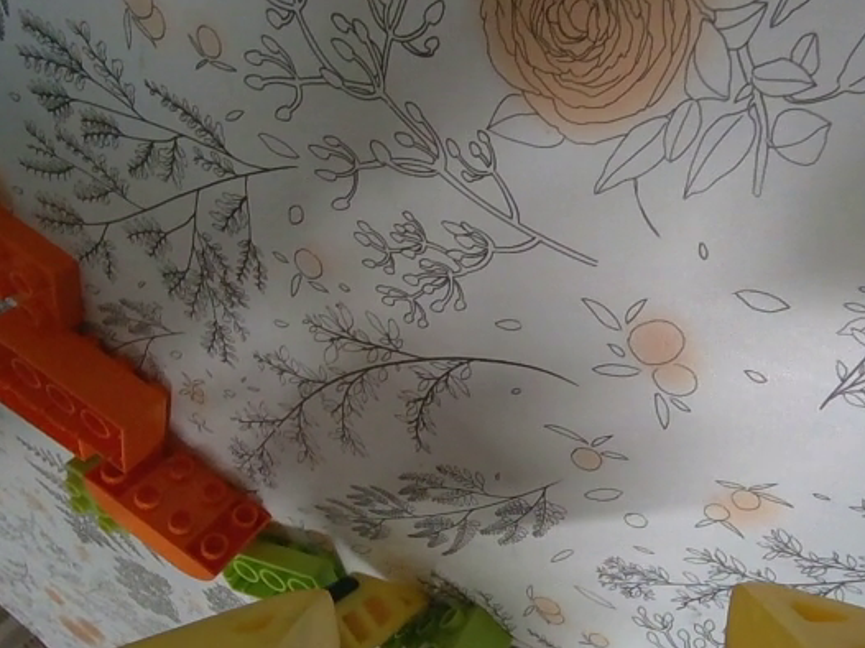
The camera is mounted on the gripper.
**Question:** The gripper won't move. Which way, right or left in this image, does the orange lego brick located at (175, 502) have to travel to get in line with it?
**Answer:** right

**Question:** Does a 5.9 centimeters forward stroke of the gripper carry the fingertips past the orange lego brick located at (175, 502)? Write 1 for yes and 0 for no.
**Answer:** 0

